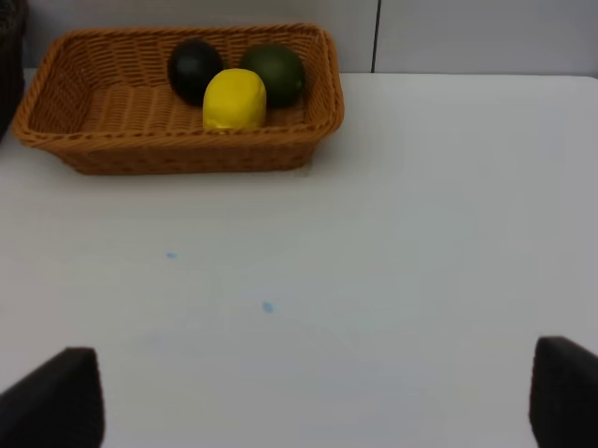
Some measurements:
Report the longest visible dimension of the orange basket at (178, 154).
Roughly 29.1 cm at its longest.
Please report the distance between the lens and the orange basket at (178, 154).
Looks like 50.5 cm.
